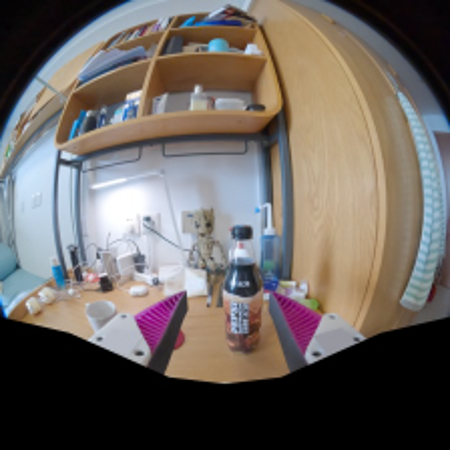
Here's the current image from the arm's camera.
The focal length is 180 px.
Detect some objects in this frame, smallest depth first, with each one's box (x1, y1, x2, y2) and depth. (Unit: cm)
- dark soda bottle: [223, 225, 263, 352]; 24.5 cm
- white mug: [86, 301, 117, 331]; 28.7 cm
- clear pump bottle: [189, 84, 209, 110]; 41.0 cm
- white computer mouse: [129, 285, 149, 295]; 48.7 cm
- wooden figurine: [189, 209, 227, 273]; 55.3 cm
- blue plastic bottle: [255, 203, 281, 291]; 58.6 cm

